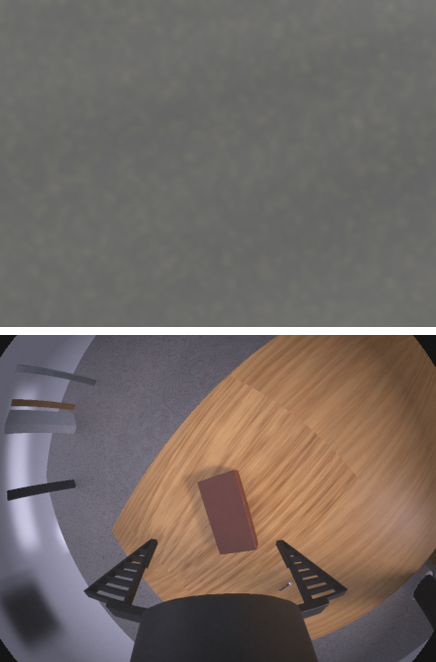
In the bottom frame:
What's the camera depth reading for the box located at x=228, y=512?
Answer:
I'd estimate 25.2 centimetres.
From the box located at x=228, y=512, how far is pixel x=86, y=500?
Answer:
approx 234.0 centimetres
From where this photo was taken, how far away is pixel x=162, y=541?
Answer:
That's 35.2 centimetres.
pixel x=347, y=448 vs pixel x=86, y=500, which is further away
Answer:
Pixel x=86, y=500 is further.
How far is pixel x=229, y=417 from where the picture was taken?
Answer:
Roughly 24.9 centimetres.
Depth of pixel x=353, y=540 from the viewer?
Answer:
Pixel x=353, y=540 sits about 20.4 centimetres away.
